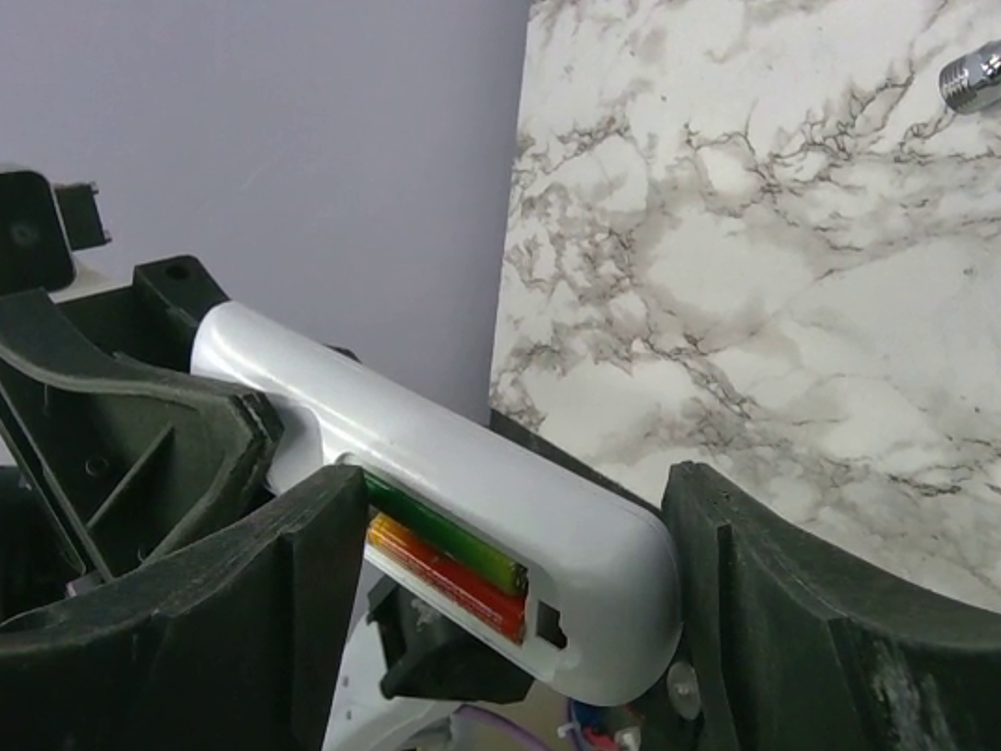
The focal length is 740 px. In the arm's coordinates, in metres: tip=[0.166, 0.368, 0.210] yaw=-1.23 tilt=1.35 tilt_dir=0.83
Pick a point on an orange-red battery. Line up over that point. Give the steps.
Orange-red battery: pixel (451, 576)
Going straight down, the gripper lands at: (516, 483)
Gap right in the image ≈ -0.004 m
Gap up in the image ≈ -0.018 m
Image right, in the arm's axes = (cos(yaw), sin(yaw)) = (cos(-1.23), sin(-1.23)) = (0.334, -0.942)
Image up, in the arm's axes = (-sin(yaw), cos(yaw)) = (0.942, 0.334)
Move = gap right × image right + gap up × image up = -0.004 × (0.334, -0.942) + (-0.018) × (0.942, 0.334) = (-0.018, -0.002) m
New position = tip + move = (0.166, 0.368) + (-0.018, -0.002) = (0.148, 0.366) m
Length of the move = √((-0.018)² + (-0.002)²) = 0.018 m
Lined up to begin with (within 0.02 m)? 0.018 < 0.02, so yes
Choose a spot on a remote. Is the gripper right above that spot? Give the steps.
Remote: pixel (428, 430)
Going straight down, the gripper lands at: (516, 483)
Gap right in the image ≈ -0.005 m
Gap up in the image ≈ 0.011 m
Image right, in the arm's axes = (cos(yaw), sin(yaw)) = (cos(-1.23), sin(-1.23)) = (0.334, -0.942)
Image up, in the arm's axes = (-sin(yaw), cos(yaw)) = (0.942, 0.334)
Move = gap right × image right + gap up × image up = -0.005 × (0.334, -0.942) + 0.011 × (0.942, 0.334) = (0.009, 0.008) m
New position = tip + move = (0.166, 0.368) + (0.009, 0.008) = (0.175, 0.376) m
Length of the move = √(0.009² + 0.008²) = 0.012 m
Lined up (within 0.02 m)? 0.012 < 0.02, so yes
